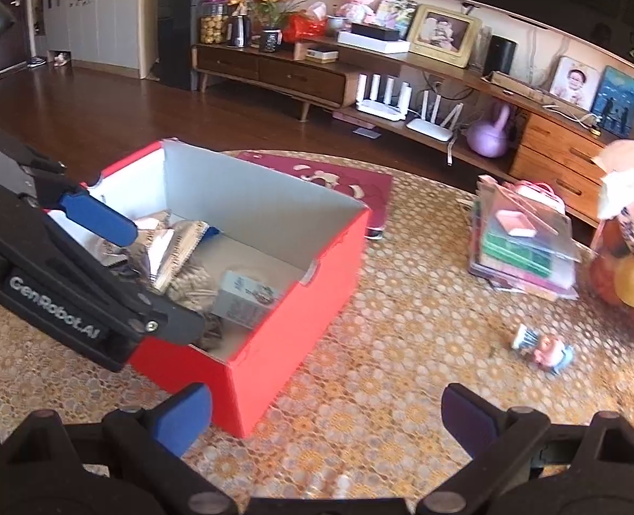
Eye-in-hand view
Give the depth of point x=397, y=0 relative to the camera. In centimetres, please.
167.2cm
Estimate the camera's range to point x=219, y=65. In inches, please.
85.3in
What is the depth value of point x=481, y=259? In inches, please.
17.9in
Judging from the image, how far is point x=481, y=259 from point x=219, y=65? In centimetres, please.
221.0cm
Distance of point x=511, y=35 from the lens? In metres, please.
1.462m
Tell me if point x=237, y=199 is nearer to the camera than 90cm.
yes
